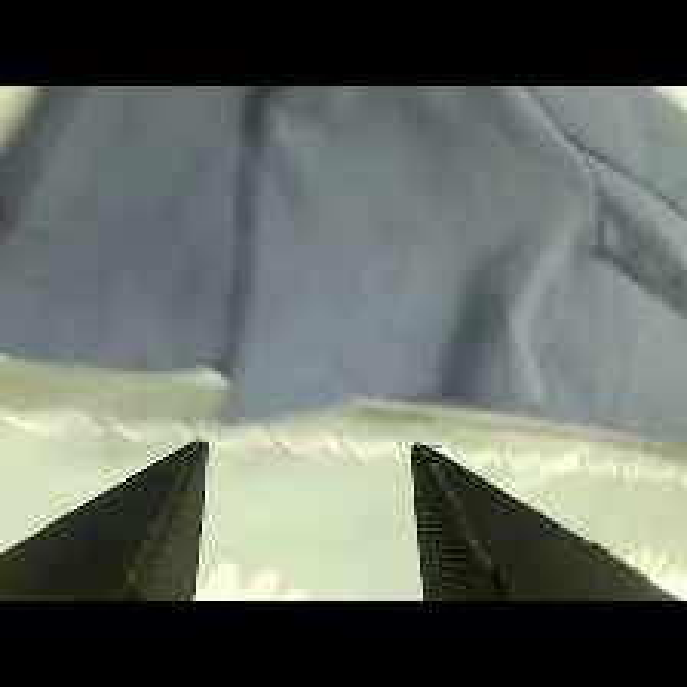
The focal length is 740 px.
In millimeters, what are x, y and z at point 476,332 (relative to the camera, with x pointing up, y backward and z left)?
(10, -339, -72)

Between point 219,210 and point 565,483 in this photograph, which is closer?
point 219,210

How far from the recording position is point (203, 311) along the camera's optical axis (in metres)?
0.262

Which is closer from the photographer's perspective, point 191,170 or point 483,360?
point 191,170

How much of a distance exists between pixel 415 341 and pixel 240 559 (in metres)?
0.117

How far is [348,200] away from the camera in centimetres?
28.4

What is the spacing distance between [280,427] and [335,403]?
2.7cm

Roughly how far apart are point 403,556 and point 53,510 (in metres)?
0.169

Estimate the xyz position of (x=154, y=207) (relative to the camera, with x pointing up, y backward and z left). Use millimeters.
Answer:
(49, -243, 54)

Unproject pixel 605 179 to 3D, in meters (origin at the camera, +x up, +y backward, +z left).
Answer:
(0.087, -0.362, -0.140)

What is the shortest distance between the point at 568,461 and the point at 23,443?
287mm

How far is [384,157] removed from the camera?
0.288 m

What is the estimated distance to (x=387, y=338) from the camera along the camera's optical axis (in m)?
0.311

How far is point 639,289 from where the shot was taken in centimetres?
40.0

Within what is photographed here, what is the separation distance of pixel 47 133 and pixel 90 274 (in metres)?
0.044

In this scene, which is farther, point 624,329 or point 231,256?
point 624,329

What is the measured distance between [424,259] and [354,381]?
6.0cm

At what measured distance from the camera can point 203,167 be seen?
249 millimetres

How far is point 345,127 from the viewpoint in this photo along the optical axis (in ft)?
0.903

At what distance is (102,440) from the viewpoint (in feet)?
0.828

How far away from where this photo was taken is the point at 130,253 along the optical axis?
24.2 cm
